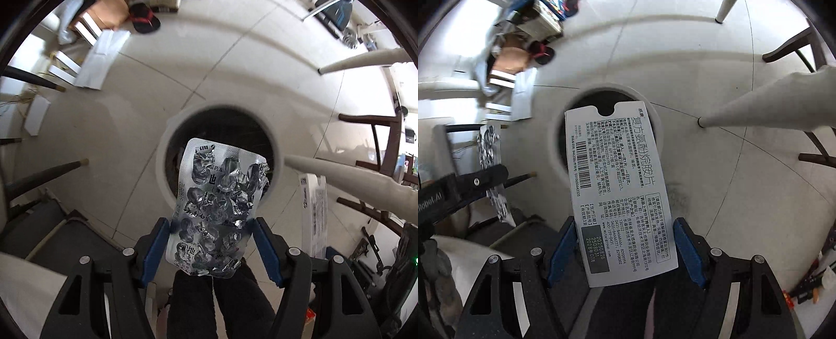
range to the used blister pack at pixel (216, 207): 10.5 cm
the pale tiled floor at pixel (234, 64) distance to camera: 58.2 cm
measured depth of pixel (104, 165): 56.3 cm
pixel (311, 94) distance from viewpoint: 66.2 cm
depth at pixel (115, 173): 57.8 cm
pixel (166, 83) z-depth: 55.4 cm
